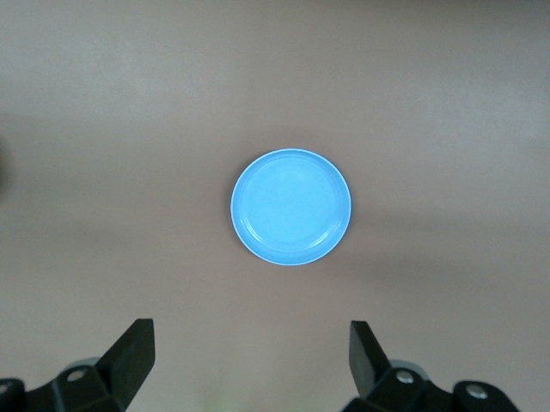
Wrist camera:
[request] From where the camera stands, is the spot at pixel (x=68, y=162) or the spot at pixel (x=534, y=388) closer? Reply in plain English.
[reply] That would be the spot at pixel (x=68, y=162).
[request] How far away from the viewer does the spot at pixel (x=538, y=186) sit? Reply in plain English.
[reply] Around 56.7 centimeters.
[request] distance from camera to the spot at pixel (x=56, y=38)? Reply in plain English.
[reply] It's about 51.5 centimeters away.
[request] depth of the spot at pixel (x=490, y=102)
Reply in plain English.
[reply] 53.7 centimeters from the camera.
[request] How far into the scene is the spot at pixel (x=349, y=136), counting from the camera? Reply in plain English.
[reply] The depth is 54.8 centimeters.
[request] what is distance of the spot at pixel (x=534, y=275) to the camera
Reply in plain English.
[reply] About 60.1 centimeters from the camera.
[request] How far is the spot at pixel (x=56, y=38) to the spot at pixel (x=490, y=102)? Reply in plain English.
[reply] Somewhere around 70.0 centimeters.
